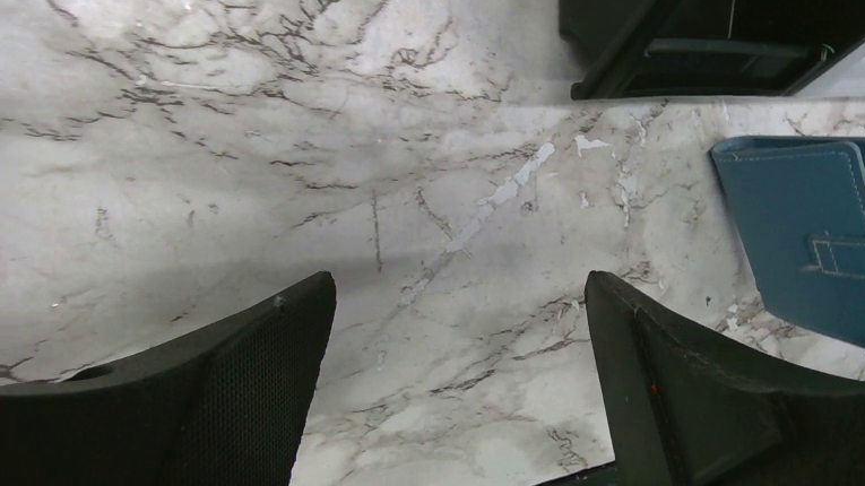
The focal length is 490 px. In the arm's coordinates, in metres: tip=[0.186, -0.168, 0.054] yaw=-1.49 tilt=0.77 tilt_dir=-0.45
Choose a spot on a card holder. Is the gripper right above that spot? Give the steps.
Card holder: pixel (807, 185)
Spot straight below the gripper: (410, 243)
Offset right in the image ≈ 0.164 m
Offset up in the image ≈ 0.019 m
Image right, in the arm's axes = (cos(yaw), sin(yaw)) = (cos(-1.49), sin(-1.49)) = (0.081, -0.997)
Image up, in the arm's axes = (-sin(yaw), cos(yaw)) = (0.997, 0.081)
Move = offset right × image right + offset up × image up = 0.164 × (0.081, -0.997) + 0.019 × (0.997, 0.081) = (0.032, -0.162) m
Target = tip + move = (0.186, -0.168) + (0.032, -0.162) = (0.218, -0.330) m
Length of the move = √(0.032² + (-0.162)²) = 0.165 m
Lined up (within 0.02 m)? 0.165 ≥ 0.02, so no
